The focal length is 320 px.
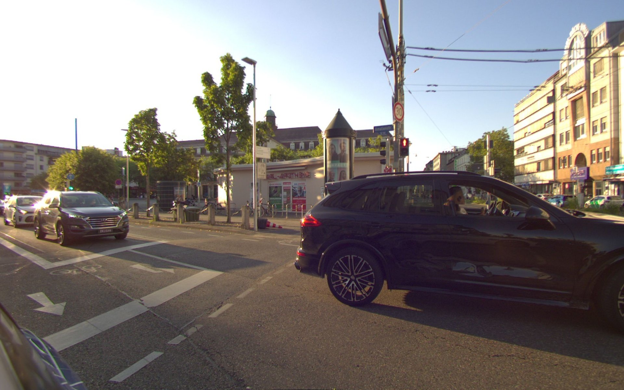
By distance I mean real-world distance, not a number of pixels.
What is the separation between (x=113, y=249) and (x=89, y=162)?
119 feet

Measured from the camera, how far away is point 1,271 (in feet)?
21.9

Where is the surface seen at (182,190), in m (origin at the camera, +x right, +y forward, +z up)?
(-11.16, 29.10, 0.32)

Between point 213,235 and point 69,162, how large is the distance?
35.8 metres

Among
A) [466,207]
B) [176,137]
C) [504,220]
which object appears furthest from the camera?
[176,137]

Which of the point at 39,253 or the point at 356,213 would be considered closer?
the point at 356,213

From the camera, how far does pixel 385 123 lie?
33.5 ft

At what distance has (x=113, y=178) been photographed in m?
40.4

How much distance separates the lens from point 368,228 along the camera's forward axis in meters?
3.98

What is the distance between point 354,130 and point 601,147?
38.6 m

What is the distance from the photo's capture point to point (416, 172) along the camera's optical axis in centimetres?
404

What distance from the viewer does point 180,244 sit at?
10.0m

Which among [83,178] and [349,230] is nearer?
[349,230]

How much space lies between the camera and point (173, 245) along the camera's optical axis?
973 cm

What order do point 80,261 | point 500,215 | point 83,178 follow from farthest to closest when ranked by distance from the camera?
point 83,178, point 80,261, point 500,215

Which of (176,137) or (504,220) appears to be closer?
(504,220)

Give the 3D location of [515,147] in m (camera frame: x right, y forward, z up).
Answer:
(41.14, 63.99, 8.88)

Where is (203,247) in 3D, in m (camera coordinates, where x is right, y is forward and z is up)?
(-3.05, 9.53, -1.52)

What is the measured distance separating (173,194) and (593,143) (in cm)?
4721

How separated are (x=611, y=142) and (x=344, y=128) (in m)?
37.5

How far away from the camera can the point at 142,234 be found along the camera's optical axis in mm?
12871

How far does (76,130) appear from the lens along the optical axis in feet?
133

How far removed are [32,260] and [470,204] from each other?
962 cm
